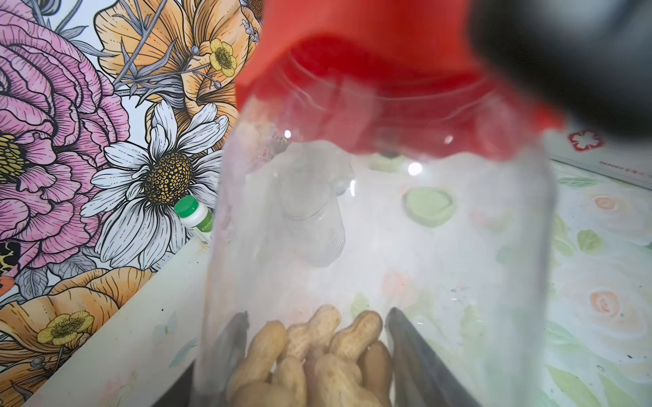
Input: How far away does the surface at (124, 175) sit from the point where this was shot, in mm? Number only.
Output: 398
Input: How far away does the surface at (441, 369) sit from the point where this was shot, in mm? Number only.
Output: 65
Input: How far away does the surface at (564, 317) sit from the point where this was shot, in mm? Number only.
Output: 264
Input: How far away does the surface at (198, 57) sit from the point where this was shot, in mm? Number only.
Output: 436
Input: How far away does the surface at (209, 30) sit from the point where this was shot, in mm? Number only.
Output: 438
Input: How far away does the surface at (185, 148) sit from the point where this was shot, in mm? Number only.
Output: 463
